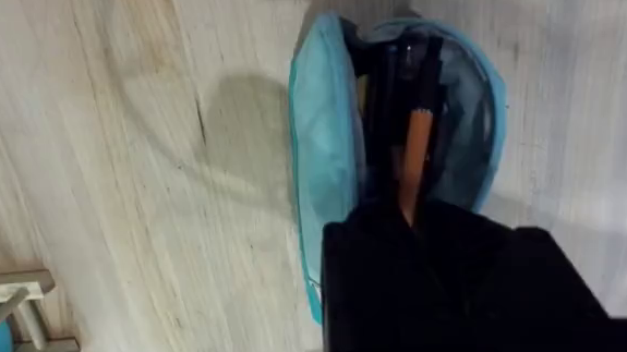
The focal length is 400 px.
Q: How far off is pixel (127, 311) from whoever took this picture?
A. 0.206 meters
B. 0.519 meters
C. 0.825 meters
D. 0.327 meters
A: D
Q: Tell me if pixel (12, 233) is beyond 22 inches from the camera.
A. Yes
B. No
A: B
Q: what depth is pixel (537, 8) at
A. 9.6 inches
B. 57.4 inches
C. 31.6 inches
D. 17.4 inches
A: A
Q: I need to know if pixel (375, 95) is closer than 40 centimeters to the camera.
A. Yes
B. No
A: A
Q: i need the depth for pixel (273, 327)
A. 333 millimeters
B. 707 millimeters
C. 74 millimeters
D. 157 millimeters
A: A
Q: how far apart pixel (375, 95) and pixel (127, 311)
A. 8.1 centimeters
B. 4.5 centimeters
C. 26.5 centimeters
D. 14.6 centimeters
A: C
